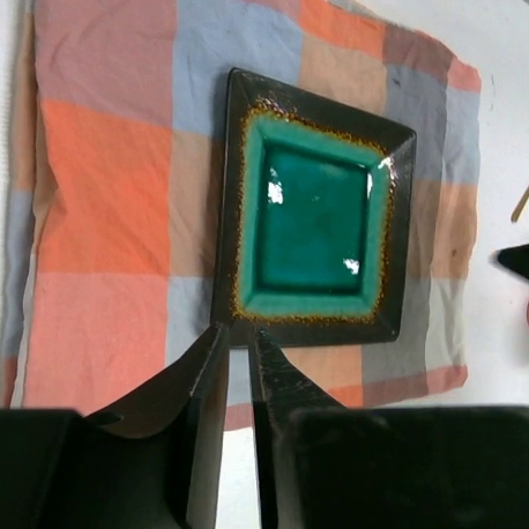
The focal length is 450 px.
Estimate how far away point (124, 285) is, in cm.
30.6
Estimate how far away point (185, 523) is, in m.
0.072
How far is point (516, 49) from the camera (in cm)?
56.8
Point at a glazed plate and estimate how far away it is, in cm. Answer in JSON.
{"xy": [315, 210], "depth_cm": 39.2}
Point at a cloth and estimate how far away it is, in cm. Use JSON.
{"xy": [118, 114], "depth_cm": 29.2}
